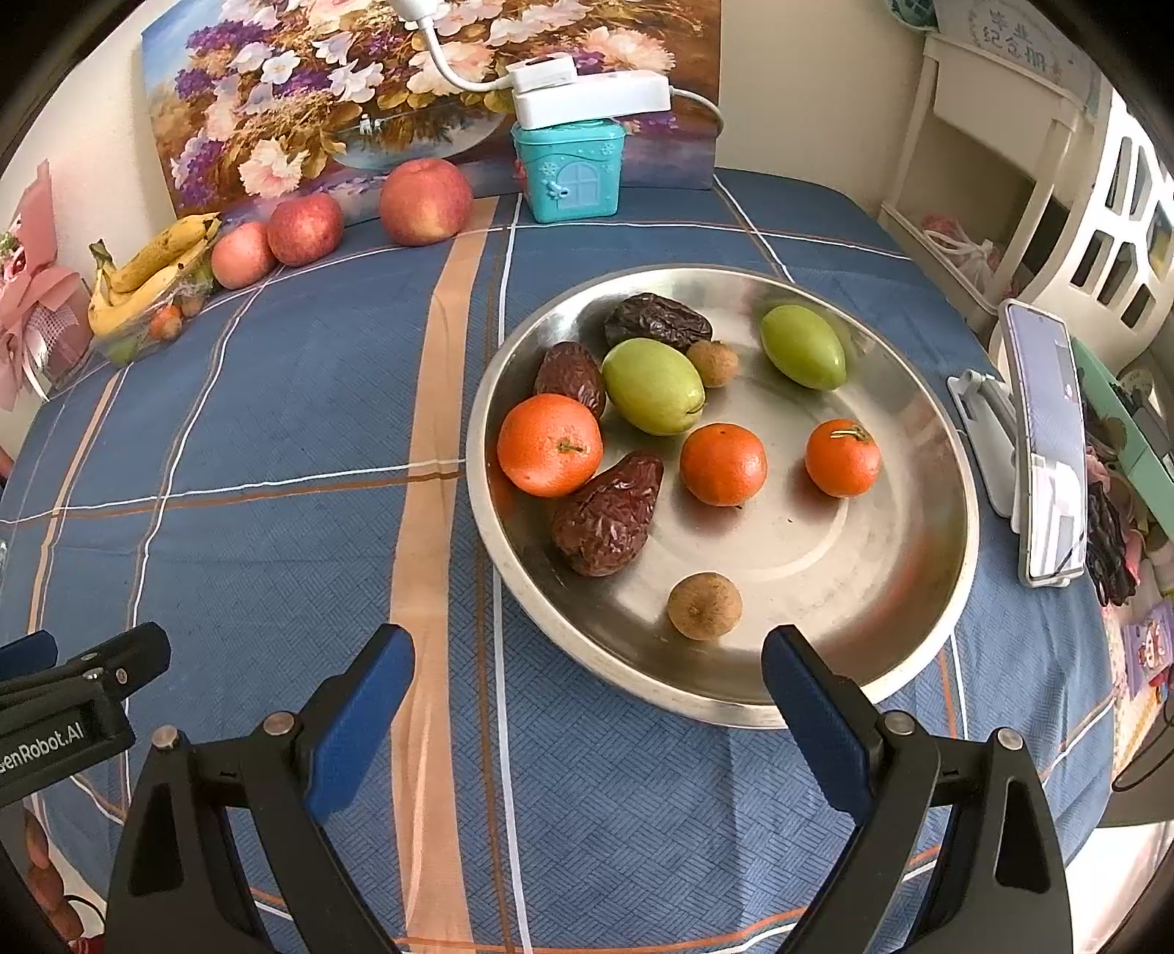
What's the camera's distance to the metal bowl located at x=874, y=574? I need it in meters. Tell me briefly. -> 0.17 m from the camera.
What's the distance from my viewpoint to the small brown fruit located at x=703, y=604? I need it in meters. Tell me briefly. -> Depth: 0.15 m.
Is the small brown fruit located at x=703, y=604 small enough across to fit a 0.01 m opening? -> no
